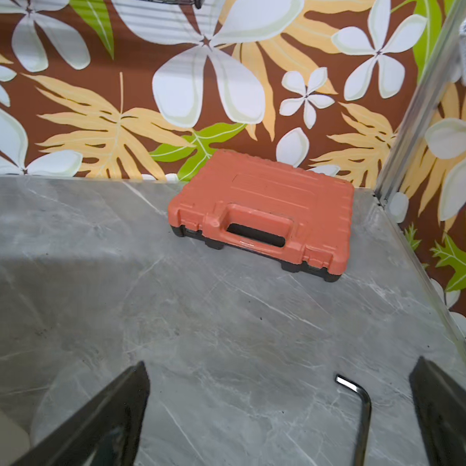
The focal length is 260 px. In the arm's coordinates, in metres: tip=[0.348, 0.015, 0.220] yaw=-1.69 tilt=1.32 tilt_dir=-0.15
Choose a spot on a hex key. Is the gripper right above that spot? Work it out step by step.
Hex key: at (362, 440)
Spot straight below the gripper: below the image
Error right in the image ≈ 0.106 m
Error up in the image ≈ 0.030 m
Image right, in the arm's axes = (cos(yaw), sin(yaw)) = (cos(-1.69), sin(-1.69)) = (-0.119, -0.993)
Image up, in the arm's axes = (-sin(yaw), cos(yaw)) = (0.993, -0.119)
Move = error right * image right + error up * image up = 0.106 * (-0.119, -0.993) + 0.030 * (0.993, -0.119) = (0.017, -0.109) m
Target = tip + move = (0.348, 0.015) + (0.017, -0.109) = (0.365, -0.094) m
Distance to move = sqrt(0.017^2 + (-0.109)^2) = 0.110 m
Lined up (within 0.02 m)? 0.110 >= 0.02, so no
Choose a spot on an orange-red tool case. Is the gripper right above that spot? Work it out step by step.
Orange-red tool case: at (270, 208)
Spot straight below the gripper: below the image
Error right in the image ≈ 0.008 m
Error up in the image ≈ 0.279 m
Image right, in the arm's axes = (cos(yaw), sin(yaw)) = (cos(-1.69), sin(-1.69)) = (-0.119, -0.993)
Image up, in the arm's axes = (-sin(yaw), cos(yaw)) = (0.993, -0.119)
Move = error right * image right + error up * image up = 0.008 * (-0.119, -0.993) + 0.279 * (0.993, -0.119) = (0.276, -0.041) m
Target = tip + move = (0.348, 0.015) + (0.276, -0.041) = (0.624, -0.026) m
Distance to move = sqrt(0.276^2 + (-0.041)^2) = 0.279 m
Lined up (within 0.02 m)? 0.279 >= 0.02, so no
